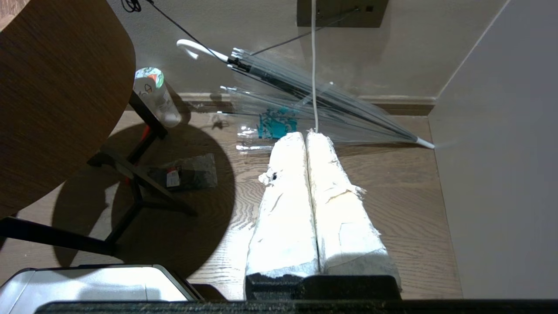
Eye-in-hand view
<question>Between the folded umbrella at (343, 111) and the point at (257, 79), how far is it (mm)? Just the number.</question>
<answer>231</answer>
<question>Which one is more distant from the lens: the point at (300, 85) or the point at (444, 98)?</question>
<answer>point at (444, 98)</answer>
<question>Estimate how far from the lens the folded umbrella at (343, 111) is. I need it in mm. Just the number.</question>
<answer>714</answer>
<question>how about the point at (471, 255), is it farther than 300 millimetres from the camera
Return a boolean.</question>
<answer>true</answer>
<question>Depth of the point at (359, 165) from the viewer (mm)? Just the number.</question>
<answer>811</answer>
